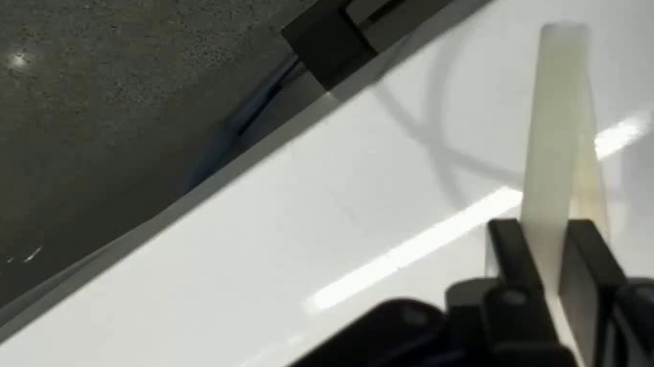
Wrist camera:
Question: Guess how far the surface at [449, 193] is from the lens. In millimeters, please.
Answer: 274 mm

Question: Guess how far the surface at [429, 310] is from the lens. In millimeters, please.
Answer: 121 mm

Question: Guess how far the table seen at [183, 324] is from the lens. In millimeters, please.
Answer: 352 mm

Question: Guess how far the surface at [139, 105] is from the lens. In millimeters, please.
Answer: 1396 mm

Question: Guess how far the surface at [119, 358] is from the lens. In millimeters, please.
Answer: 378 mm

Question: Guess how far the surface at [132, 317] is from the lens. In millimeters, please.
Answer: 359 mm

